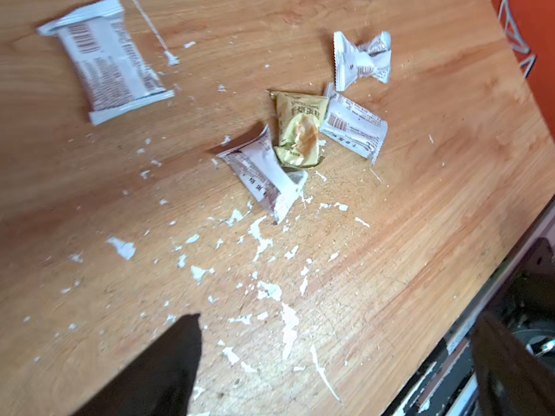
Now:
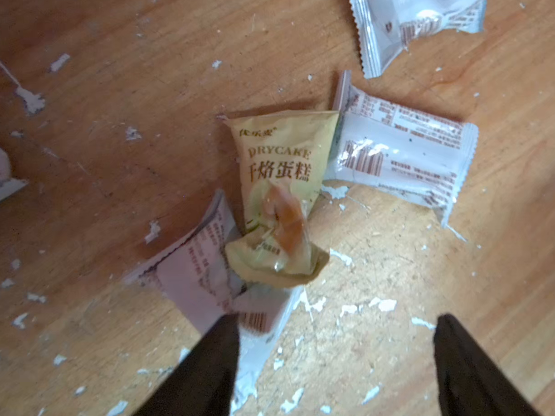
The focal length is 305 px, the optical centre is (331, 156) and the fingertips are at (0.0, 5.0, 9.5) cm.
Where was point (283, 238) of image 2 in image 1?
[301, 148]
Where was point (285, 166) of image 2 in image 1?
[310, 110]
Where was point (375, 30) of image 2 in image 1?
[345, 67]
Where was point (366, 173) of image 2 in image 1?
[339, 129]
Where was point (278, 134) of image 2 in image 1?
[303, 99]
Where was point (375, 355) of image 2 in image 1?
[336, 234]
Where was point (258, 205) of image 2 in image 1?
[292, 128]
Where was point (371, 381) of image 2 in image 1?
[333, 249]
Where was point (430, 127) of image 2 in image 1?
[367, 115]
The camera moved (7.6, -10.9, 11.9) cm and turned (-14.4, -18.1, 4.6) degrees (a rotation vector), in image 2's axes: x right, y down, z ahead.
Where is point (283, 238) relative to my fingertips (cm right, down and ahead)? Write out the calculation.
Match in image 1: (301, 148)
Lens distortion: small
Corrected for the turn = (301, 148) rotated by (14.4, 18.1, -4.6) degrees = (396, 66)
Disparity in y = 66 - 238 = -172 px
Pixels from centre = 66 - 156 = -90 px
Depth = (focal length * move down - pixels from centre * move ahead) / disparity = (305 * (-10.9) - (-90) * 11.9) / (-172) = (-3324.5 - (-1071)) / (-172) = -2253.5 / (-172) = 13.1 cm
Right of the camera: about -2.1 cm
Down from the camera: about 3.3 cm
From the fingertips = (right, down, depth) - fingertips = (-2.1, 3.3, 13.1) - (0.0, 5.0, 9.5) = (-2.1, -1.7, 3.6) cm
Between the fingers? no
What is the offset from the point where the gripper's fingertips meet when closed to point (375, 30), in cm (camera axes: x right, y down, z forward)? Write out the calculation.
Match in image 1: (345, 67)
Lens distortion: small, but non-square pixels can throw off triangulation
Depth: about 15.3 cm
Right of the camera: about 2.2 cm
Down from the camera: about -5.9 cm
From the fingertips = (right, down, depth) - fingertips = (2.2, -5.9, 15.3) - (0.0, 5.0, 9.5) = (2.2, -10.9, 5.8) cm
Between the fingers? no
